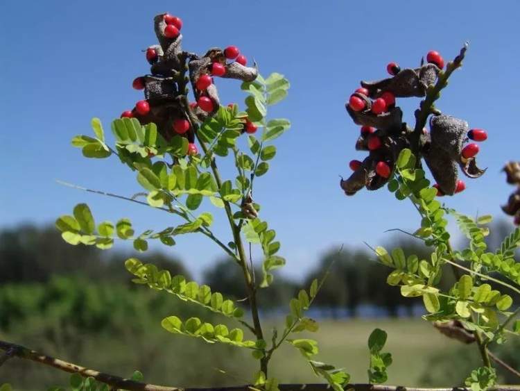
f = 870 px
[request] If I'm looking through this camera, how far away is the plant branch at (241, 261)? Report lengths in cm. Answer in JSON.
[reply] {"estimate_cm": 31.9}
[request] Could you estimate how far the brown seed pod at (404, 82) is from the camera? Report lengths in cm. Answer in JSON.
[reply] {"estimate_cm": 34.2}
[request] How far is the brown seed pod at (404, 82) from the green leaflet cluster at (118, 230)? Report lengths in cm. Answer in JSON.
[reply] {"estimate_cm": 12.7}
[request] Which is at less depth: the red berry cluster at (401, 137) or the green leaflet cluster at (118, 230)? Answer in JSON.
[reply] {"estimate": "green leaflet cluster"}
